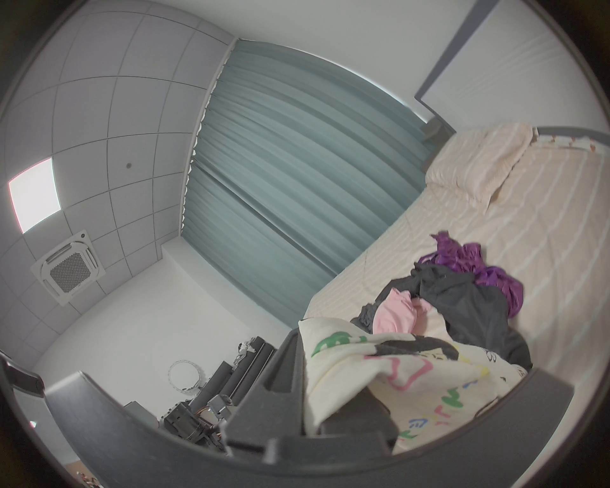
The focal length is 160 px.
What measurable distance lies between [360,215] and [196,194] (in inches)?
93.37

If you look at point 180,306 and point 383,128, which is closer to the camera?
point 383,128

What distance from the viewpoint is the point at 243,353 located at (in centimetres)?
217.3

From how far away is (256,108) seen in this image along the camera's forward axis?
1.380 meters

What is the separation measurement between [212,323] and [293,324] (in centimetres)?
141.7

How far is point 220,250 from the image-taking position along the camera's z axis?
2.533m

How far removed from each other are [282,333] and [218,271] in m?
1.617

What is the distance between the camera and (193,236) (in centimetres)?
269.0

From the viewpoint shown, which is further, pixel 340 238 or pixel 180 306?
pixel 180 306

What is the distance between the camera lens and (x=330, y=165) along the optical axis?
1.430 m

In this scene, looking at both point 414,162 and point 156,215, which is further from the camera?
point 156,215

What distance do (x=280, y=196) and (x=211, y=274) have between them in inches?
79.91

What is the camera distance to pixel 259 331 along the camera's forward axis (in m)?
2.517

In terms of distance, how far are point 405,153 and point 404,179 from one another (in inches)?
8.97

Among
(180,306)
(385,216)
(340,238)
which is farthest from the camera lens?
(180,306)

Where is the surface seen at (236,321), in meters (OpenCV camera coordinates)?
(-1.138, 1.279, 2.482)

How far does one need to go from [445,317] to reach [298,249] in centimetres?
173.2

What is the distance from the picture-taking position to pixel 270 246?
6.919 feet

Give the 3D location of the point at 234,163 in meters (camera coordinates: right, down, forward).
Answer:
(-0.827, -0.966, 1.744)

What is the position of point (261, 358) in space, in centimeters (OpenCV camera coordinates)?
(-67.3, 177.9, 220.2)

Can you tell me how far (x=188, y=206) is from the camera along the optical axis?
2401 millimetres

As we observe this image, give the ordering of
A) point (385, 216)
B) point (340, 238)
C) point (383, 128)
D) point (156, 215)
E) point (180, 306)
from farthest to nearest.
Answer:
point (180, 306)
point (156, 215)
point (340, 238)
point (385, 216)
point (383, 128)

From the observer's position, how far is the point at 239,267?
2532mm
